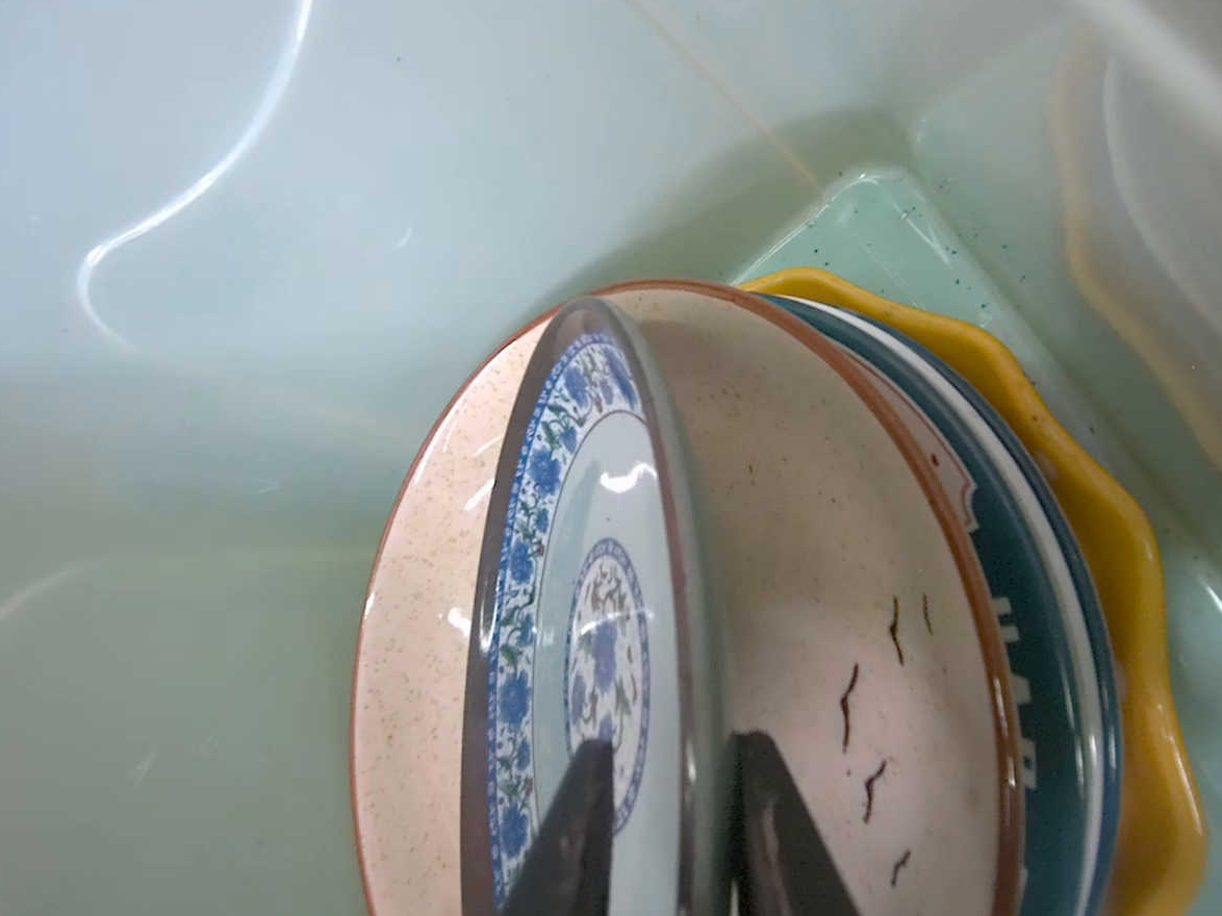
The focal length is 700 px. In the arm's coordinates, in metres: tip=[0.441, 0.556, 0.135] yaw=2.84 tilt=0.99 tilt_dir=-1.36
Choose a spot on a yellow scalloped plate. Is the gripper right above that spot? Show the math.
Yellow scalloped plate: pixel (1162, 834)
Going straight down, the gripper lands at: (838, 731)
Error right in the picture: about 0.049 m
Error up in the picture: about -0.015 m
Picture right, in the arm's axes = (cos(yaw), sin(yaw)) = (cos(2.84), sin(2.84)) = (-0.955, 0.297)
Picture up, in the arm's axes = (-sin(yaw), cos(yaw)) = (-0.297, -0.955)
Move = error right * picture right + error up * picture up = 0.049 * (-0.955, 0.297) + (-0.015) * (-0.297, -0.955) = (-0.042, 0.029) m
Goal = tip + move = (0.441, 0.556) + (-0.042, 0.029) = (0.399, 0.585) m
Distance to move = sqrt((-0.042)^2 + 0.029^2) = 0.051 m
Lined up (within 0.02 m)? 0.051 >= 0.02, so no
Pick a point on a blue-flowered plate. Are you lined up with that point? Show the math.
Blue-flowered plate: pixel (592, 634)
Going straight down, the gripper lands at: (838, 731)
Error right in the picture: about -0.047 m
Error up in the picture: about 0.017 m
Picture right, in the arm's axes = (cos(yaw), sin(yaw)) = (cos(2.84), sin(2.84)) = (-0.955, 0.297)
Picture up, in the arm's axes = (-sin(yaw), cos(yaw)) = (-0.297, -0.955)
Move = error right * picture right + error up * picture up = -0.047 * (-0.955, 0.297) + 0.017 * (-0.297, -0.955) = (0.040, -0.030) m
Goal = tip + move = (0.441, 0.556) + (0.040, -0.030) = (0.481, 0.526) m
Distance to move = sqrt(0.040^2 + (-0.030)^2) = 0.050 m
Lined up (within 0.02 m)? 0.050 >= 0.02, so no
